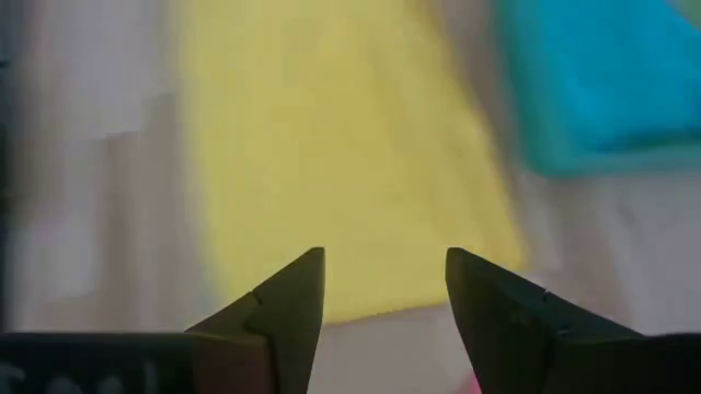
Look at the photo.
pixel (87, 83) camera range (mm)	261
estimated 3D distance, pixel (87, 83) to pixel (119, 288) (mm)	154
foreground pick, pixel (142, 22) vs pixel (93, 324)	pixel (93, 324)
